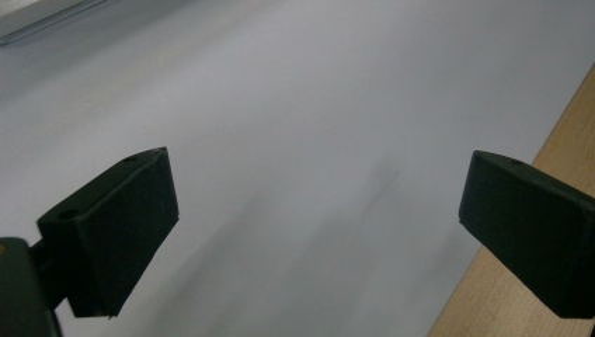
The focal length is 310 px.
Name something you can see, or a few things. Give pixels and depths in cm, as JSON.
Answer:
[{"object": "wooden strip", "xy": [555, 153], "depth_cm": 15.0}]

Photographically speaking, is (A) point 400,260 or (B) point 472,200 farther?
(A) point 400,260

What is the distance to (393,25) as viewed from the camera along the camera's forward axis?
0.193 meters

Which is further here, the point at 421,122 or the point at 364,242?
the point at 421,122

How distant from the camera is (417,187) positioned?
0.137 metres

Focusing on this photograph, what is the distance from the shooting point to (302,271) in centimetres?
11.7

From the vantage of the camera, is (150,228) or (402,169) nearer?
(150,228)

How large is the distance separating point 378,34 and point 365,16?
0.061 ft

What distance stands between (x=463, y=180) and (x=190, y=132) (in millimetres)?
131

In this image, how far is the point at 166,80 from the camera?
0.164 meters

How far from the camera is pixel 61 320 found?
92mm

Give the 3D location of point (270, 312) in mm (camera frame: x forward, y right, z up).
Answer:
(110, -10, -52)

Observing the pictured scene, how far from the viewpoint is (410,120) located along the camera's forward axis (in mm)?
156

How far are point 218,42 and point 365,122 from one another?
10.0 cm

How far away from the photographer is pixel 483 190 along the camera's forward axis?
0.275 feet

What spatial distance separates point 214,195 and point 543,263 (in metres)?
0.112

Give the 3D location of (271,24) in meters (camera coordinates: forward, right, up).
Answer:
(0.189, -0.016, 0.090)

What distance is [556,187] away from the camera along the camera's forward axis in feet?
0.214
